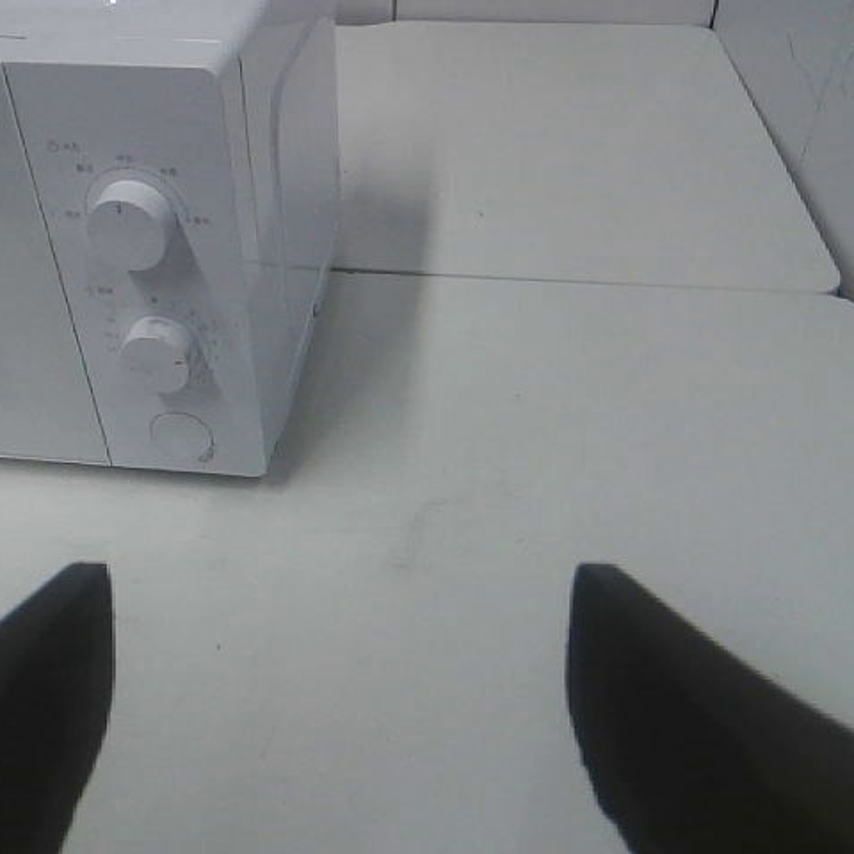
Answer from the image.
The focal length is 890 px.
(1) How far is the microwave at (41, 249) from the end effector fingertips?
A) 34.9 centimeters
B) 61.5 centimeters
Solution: A
